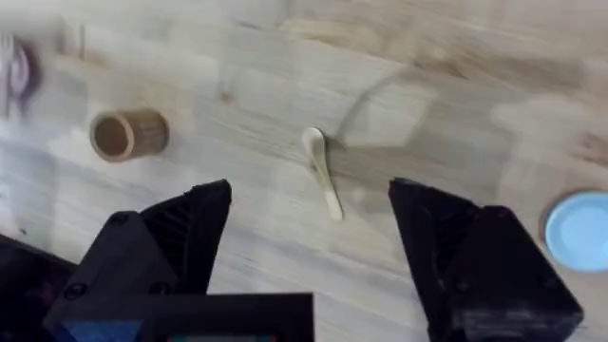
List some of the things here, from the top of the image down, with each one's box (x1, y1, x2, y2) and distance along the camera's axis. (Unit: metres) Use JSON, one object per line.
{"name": "bamboo cup", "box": [90, 109, 169, 162], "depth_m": 0.400}
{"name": "wooden spoon", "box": [302, 127, 343, 220], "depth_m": 0.390}
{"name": "light blue round lid", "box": [545, 192, 608, 272], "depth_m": 0.349}

